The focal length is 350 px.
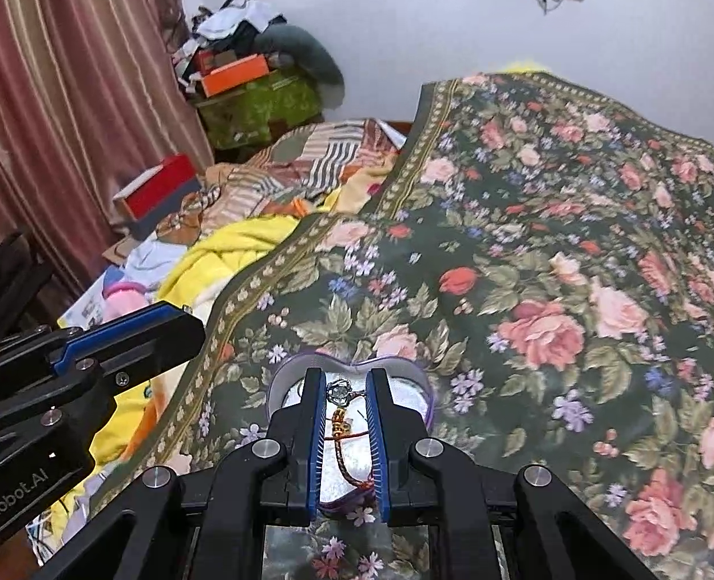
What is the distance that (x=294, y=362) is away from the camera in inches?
8.64

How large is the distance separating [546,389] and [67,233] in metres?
1.72

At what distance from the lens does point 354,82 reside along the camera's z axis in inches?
57.59

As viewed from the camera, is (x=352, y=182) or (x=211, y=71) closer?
(x=352, y=182)

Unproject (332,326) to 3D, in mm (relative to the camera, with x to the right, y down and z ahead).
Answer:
(-19, 28, 272)

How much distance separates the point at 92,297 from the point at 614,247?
1026 mm

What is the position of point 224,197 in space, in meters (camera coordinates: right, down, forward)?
(-0.322, -0.229, 0.804)

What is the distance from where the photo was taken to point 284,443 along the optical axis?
3.15 inches

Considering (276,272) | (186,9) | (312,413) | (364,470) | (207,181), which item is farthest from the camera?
(186,9)

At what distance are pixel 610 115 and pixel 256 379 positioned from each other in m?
0.74

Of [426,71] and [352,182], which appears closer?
[352,182]

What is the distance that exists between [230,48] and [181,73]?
376 millimetres

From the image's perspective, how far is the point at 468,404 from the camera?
21.1 centimetres

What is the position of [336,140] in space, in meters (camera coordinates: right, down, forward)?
(-0.058, -0.438, 0.971)

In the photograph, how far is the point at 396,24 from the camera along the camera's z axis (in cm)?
115.4

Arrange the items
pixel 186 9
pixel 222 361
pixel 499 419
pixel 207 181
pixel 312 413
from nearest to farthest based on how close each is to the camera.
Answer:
pixel 312 413
pixel 499 419
pixel 222 361
pixel 207 181
pixel 186 9

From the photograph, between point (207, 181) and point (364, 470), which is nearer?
point (364, 470)

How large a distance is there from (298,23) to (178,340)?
1.78 m

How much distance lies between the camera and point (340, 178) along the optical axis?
883mm

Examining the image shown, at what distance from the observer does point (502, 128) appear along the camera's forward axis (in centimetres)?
52.3

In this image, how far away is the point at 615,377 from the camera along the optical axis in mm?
176

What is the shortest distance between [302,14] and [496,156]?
4.602 ft

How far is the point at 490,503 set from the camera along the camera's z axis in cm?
6.2
